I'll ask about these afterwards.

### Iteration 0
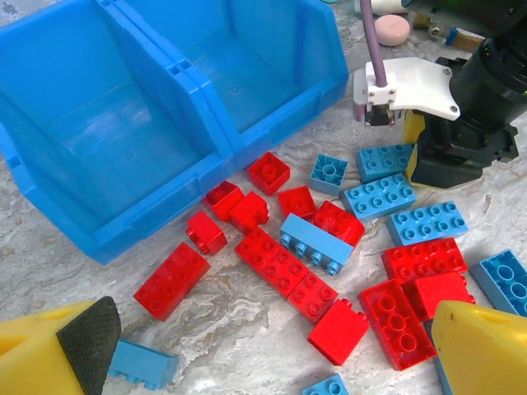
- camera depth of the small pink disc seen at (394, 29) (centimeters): 42.5

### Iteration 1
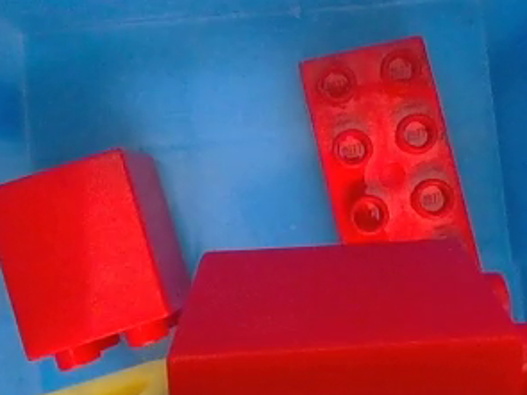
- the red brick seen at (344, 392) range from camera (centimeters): 7.5
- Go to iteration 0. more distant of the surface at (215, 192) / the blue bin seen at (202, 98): surface at (215, 192)
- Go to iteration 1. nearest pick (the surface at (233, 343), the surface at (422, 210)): surface at (233, 343)

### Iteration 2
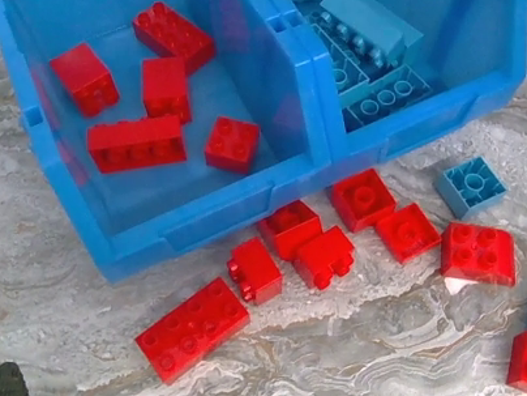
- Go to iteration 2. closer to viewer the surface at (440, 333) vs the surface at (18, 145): surface at (440, 333)

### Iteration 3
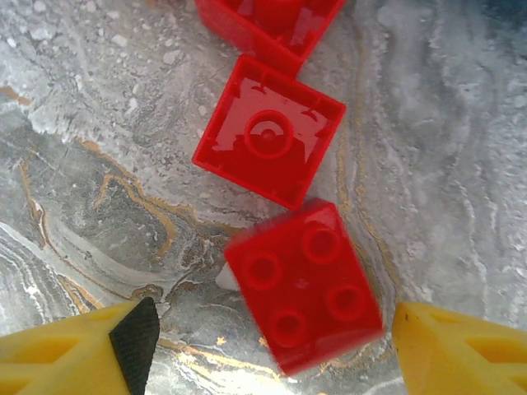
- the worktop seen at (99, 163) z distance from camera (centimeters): 9.8

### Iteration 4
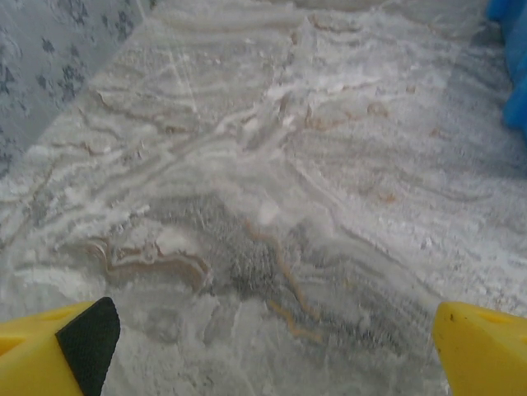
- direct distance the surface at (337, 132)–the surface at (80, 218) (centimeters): 16.6
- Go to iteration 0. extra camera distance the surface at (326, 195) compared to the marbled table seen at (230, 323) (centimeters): 5.2
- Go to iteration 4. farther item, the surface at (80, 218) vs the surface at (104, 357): surface at (80, 218)
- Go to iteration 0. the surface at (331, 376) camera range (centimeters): 24.7
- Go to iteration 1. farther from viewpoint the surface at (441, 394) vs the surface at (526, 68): surface at (526, 68)
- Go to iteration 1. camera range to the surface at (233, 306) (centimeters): 8.6
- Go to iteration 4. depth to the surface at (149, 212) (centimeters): 18.6
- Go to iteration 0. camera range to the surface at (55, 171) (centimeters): 30.5
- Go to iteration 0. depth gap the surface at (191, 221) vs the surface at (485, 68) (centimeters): 8.0
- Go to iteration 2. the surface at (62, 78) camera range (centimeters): 37.6
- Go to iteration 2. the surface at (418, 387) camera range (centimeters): 30.7
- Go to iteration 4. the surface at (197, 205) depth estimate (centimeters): 18.7
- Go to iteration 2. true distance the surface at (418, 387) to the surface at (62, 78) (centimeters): 32.2
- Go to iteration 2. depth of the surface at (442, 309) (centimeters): 32.9
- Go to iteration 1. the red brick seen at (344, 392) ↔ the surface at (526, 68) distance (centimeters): 10.8
